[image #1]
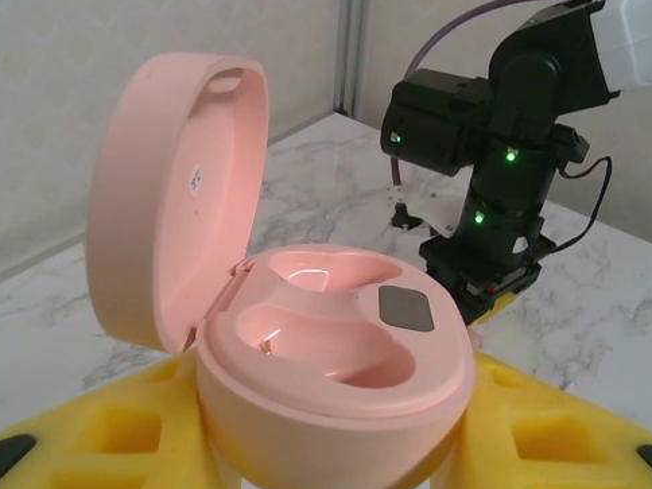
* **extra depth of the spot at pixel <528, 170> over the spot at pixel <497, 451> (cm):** 29.9
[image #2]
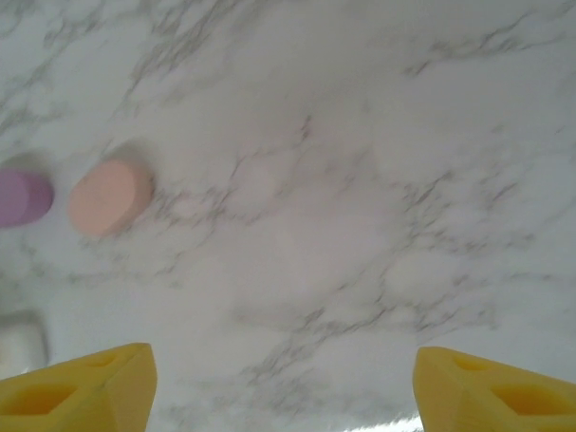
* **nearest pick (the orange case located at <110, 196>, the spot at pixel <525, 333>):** spot at pixel <525, 333>
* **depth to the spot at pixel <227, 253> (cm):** 25.2
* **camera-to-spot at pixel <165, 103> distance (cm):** 26.6
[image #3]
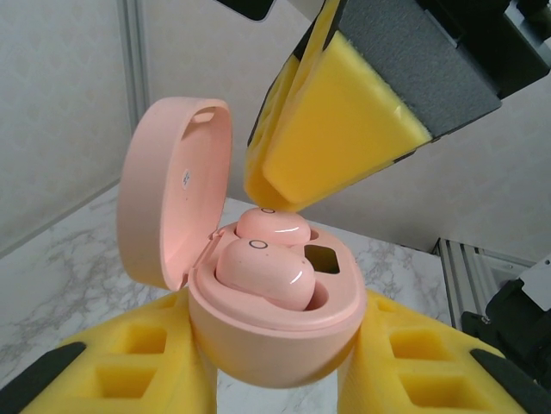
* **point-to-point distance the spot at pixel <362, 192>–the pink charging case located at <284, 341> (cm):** 71.3
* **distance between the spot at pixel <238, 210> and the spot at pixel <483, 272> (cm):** 50.5
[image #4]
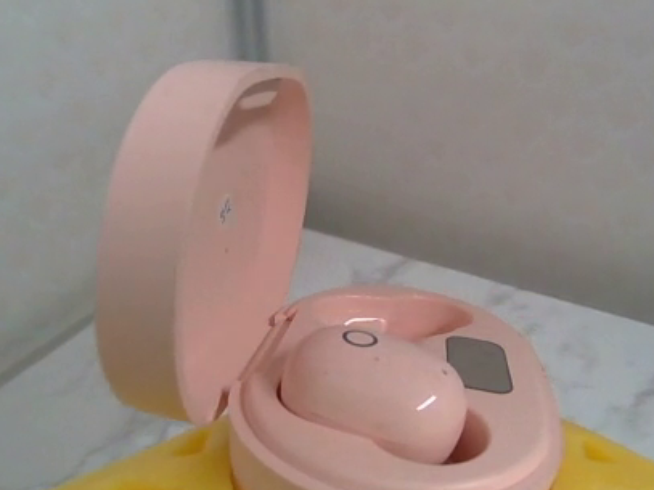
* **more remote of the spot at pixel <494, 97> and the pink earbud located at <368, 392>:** spot at pixel <494, 97>
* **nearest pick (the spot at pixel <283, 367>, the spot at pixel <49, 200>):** spot at pixel <283, 367>
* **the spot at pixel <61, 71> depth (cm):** 59.2
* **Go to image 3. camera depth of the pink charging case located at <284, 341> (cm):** 5.8
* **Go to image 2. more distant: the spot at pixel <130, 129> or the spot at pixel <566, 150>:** spot at pixel <130, 129>
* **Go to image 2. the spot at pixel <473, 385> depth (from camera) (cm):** 6.9
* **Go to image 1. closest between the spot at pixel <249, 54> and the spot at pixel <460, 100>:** spot at pixel <460, 100>
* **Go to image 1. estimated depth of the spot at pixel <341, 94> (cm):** 90.8
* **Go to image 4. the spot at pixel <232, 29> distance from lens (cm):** 78.9
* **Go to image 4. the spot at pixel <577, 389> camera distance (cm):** 55.4
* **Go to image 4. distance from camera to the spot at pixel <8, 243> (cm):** 58.9
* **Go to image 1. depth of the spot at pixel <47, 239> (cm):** 58.0
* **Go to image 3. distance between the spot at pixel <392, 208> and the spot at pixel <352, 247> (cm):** 14.6
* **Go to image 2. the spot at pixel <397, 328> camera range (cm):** 22.6
